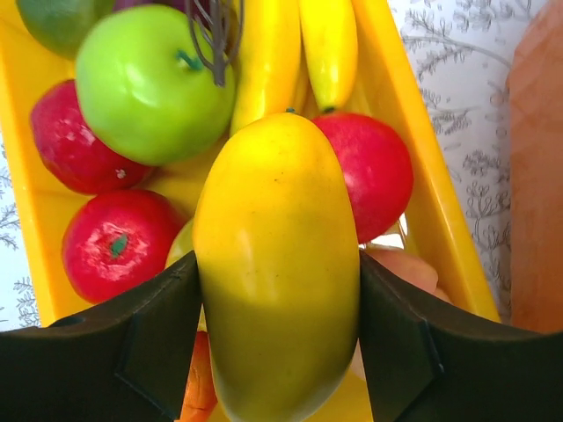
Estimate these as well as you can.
Going to the light green apple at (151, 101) and then back again, does the gripper move leftward first, in the camera's view?
yes
Suppose the image were accidentally flipped left-to-right. On which side of centre would the light green apple then be, left or right?
right
